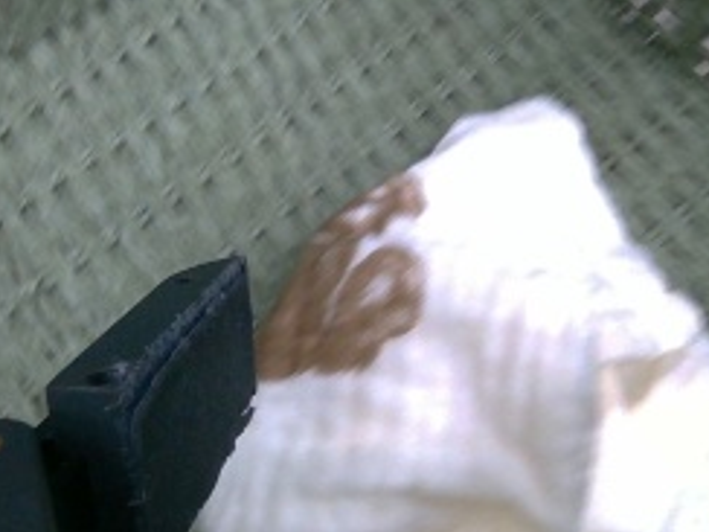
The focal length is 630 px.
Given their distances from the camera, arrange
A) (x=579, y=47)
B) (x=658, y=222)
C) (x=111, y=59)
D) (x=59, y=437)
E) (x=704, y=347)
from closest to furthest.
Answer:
(x=59, y=437) < (x=704, y=347) < (x=658, y=222) < (x=579, y=47) < (x=111, y=59)

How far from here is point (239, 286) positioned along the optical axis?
0.095 m

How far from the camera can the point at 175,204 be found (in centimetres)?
20.1

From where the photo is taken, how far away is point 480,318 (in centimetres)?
13.9

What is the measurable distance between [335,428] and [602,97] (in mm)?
126

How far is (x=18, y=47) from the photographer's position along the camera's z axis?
0.755ft

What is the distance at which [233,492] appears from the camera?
0.146m

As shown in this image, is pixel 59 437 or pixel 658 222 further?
pixel 658 222

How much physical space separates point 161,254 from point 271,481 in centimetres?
8.1

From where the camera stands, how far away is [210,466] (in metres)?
0.086

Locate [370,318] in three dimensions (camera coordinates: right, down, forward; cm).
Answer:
(0.4, 1.2, 15.1)

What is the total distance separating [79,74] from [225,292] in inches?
6.51

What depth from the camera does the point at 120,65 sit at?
0.222 meters

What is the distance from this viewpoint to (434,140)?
0.192m

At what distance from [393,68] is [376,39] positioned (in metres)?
0.013

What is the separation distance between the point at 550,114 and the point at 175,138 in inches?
4.61

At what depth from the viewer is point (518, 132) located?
0.169 meters

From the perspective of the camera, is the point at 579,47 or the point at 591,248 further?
the point at 579,47

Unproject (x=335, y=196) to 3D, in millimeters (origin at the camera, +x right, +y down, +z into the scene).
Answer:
(-5, -21, 193)

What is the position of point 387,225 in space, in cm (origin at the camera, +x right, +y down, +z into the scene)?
(0.9, -1.0, 15.9)

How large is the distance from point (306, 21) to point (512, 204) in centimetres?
10.5

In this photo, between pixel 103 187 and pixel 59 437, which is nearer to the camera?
pixel 59 437

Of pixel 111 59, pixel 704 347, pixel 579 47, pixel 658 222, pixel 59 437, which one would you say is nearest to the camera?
pixel 59 437
